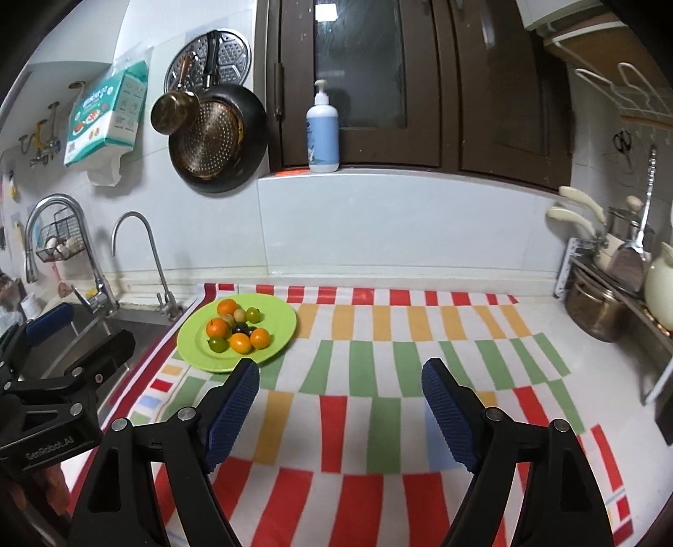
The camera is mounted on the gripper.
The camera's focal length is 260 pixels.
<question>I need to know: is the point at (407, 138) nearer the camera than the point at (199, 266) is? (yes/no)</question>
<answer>Yes</answer>
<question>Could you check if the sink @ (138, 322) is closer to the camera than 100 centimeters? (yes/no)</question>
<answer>Yes</answer>
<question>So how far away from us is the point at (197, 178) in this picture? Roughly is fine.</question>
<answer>41 centimeters</answer>
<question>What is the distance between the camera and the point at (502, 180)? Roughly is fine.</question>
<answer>46 centimeters</answer>
